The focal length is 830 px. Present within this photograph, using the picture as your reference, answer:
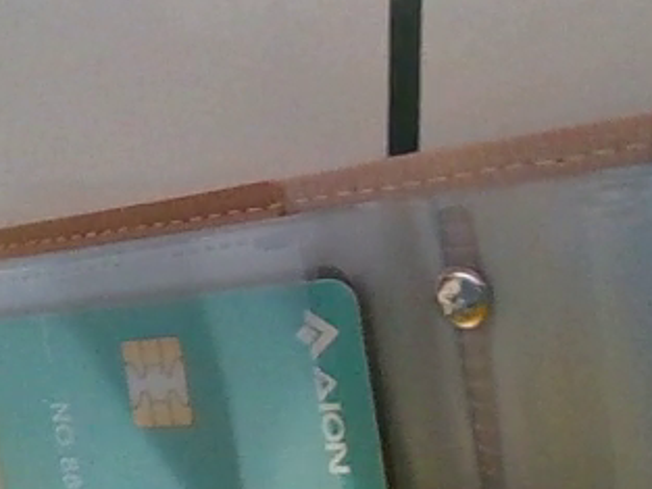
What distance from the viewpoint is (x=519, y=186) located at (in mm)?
87

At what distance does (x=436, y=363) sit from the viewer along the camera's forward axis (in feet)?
0.300

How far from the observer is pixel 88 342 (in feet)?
0.345

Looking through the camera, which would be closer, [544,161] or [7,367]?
[544,161]

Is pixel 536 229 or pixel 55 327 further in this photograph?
pixel 55 327

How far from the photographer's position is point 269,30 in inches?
3.94

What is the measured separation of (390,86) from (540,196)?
2.1 cm

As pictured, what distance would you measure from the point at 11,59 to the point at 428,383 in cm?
7.8

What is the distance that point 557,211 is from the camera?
8.6cm

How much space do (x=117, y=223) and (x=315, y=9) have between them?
1.58 inches

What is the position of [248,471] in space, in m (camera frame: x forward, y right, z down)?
(0.098, -0.009, 0.027)

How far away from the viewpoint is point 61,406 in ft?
0.353

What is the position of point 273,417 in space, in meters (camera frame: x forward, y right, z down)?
(0.096, -0.006, 0.020)

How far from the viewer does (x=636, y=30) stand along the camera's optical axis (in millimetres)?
81

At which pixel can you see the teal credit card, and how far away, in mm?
(192,408), 100 mm

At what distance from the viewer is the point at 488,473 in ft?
0.297

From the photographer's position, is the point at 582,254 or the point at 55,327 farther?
the point at 55,327

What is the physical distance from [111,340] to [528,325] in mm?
51

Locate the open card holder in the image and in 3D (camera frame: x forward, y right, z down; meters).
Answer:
(521,175), at (0.087, 0.021, -0.007)
